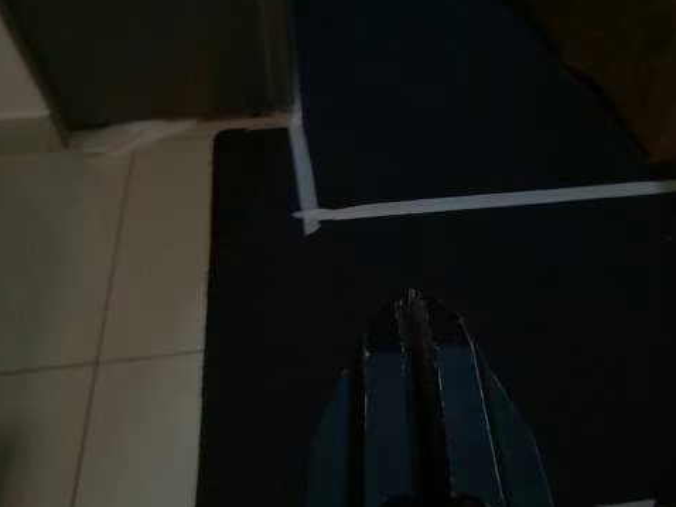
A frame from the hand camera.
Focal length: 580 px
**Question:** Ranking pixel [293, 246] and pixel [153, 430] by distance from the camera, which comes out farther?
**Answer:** pixel [293, 246]

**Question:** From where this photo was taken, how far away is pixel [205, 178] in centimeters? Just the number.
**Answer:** 112.0

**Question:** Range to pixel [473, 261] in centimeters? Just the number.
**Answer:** 97.9

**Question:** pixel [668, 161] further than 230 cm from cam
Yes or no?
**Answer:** no

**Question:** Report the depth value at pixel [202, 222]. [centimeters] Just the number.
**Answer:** 105.0

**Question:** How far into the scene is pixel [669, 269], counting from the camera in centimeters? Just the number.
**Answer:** 96.0

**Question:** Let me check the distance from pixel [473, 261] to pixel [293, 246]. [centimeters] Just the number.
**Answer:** 31.0

